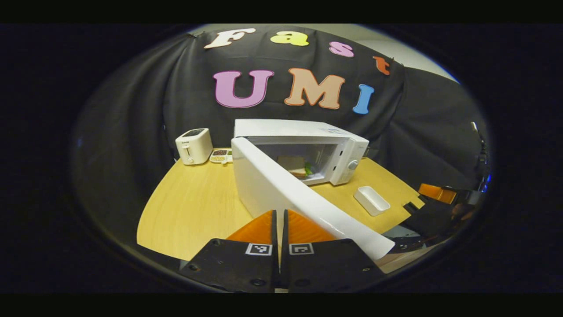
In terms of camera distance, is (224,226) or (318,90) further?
(318,90)

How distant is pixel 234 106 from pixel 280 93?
0.260 m

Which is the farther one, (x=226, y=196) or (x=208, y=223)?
(x=226, y=196)

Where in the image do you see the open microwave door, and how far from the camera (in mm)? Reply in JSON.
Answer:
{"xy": [304, 197], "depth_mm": 145}

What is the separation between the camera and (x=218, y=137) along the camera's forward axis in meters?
0.743

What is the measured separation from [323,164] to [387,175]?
512 millimetres

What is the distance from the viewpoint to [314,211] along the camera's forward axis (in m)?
0.128

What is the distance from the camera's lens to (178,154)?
0.692 m

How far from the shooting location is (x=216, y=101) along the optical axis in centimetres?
63.7

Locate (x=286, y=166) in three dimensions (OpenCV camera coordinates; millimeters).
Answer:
(19, 22, 475)

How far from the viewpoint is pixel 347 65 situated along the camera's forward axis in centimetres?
58.5

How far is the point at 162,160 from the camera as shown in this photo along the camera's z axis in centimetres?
58.0

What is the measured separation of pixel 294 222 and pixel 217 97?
76.3 cm

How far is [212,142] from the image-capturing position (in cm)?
74.7

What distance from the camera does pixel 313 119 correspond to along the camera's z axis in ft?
2.562

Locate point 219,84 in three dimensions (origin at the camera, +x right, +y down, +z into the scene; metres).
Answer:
(-0.323, -0.452, 0.589)

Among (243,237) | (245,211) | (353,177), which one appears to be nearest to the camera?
(243,237)

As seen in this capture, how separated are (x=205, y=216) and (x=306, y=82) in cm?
80.5
